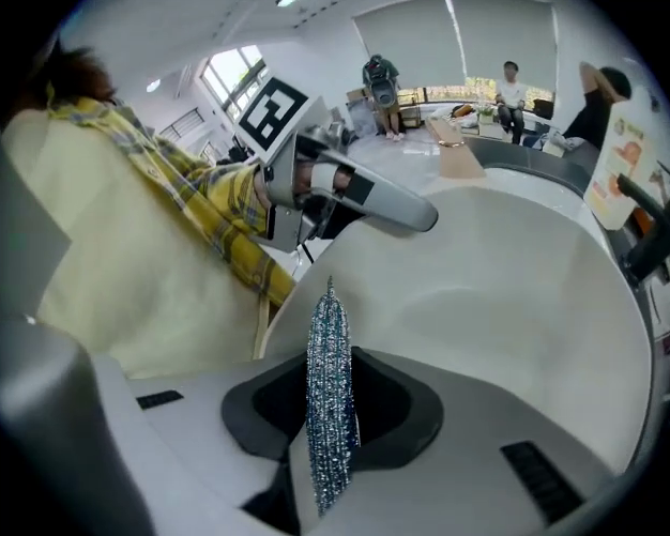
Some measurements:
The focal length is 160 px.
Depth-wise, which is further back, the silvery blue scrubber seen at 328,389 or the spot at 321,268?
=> The spot at 321,268.
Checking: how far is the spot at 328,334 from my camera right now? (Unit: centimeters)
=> 8.9 centimeters.
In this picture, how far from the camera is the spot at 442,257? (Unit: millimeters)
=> 148 millimeters.
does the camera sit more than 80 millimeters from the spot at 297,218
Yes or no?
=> Yes.
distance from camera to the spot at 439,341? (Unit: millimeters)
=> 144 millimeters.
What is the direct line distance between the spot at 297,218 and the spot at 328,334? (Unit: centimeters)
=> 10.5 centimeters.
